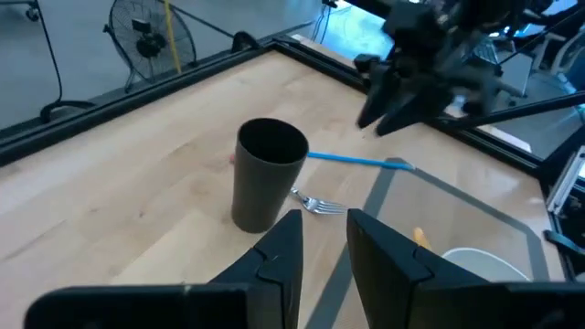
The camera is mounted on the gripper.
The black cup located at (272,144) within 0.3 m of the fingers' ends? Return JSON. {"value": true}
